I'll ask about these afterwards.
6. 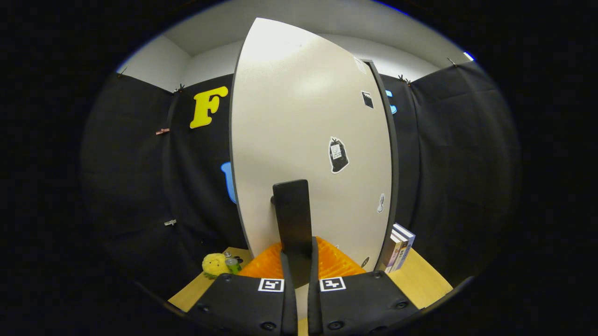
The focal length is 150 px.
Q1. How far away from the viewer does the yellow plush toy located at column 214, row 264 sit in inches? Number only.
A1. 18.6

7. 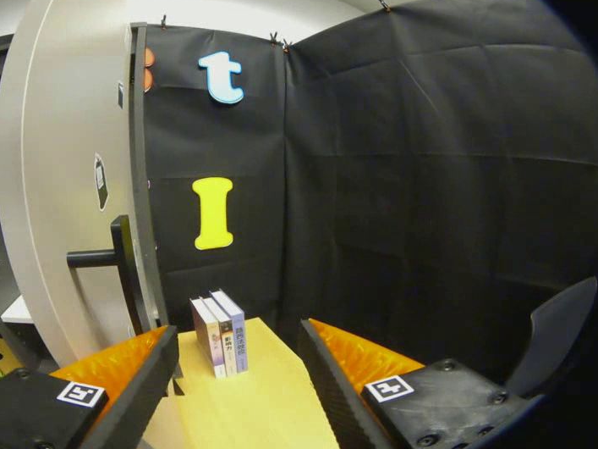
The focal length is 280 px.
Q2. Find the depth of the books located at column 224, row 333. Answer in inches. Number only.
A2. 22.6

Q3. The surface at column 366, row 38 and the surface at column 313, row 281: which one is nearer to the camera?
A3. surface at column 366, row 38

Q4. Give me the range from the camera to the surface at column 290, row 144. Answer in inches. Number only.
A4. 40.1

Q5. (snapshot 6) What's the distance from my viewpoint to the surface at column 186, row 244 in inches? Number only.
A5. 27.6

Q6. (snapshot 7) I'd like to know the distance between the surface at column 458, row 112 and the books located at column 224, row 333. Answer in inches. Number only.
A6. 33.2

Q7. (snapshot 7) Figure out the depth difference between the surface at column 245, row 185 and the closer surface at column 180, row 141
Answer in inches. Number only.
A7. 5.9

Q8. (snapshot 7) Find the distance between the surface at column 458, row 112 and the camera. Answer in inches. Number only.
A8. 22.7

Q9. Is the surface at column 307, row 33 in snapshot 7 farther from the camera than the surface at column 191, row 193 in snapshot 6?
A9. yep

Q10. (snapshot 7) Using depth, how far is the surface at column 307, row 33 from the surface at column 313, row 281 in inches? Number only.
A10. 49.6

